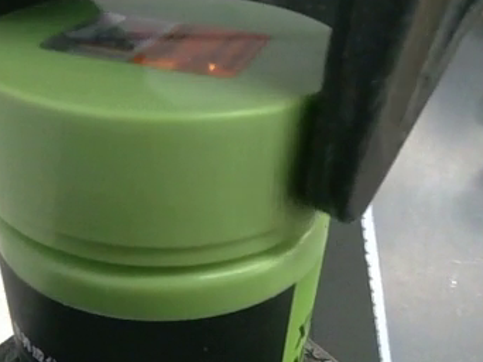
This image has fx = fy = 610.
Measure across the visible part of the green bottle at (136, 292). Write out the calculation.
Actual span ~ 4.3 cm
Endpoints: (6, 292), (314, 292)
Span in pixels = 314 - 6 = 308 px
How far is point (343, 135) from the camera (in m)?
0.064
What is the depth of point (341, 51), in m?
0.060
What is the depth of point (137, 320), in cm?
7.5
